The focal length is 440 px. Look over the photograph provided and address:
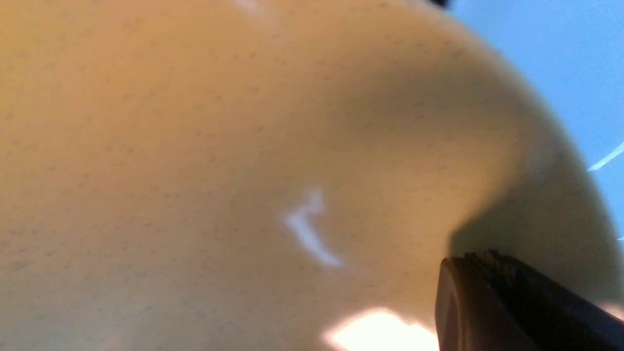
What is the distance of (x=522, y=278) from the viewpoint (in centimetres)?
10.0

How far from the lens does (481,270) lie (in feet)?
0.35

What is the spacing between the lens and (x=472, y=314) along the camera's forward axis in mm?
90

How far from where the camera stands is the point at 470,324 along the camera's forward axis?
0.286ft

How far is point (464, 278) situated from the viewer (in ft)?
0.34
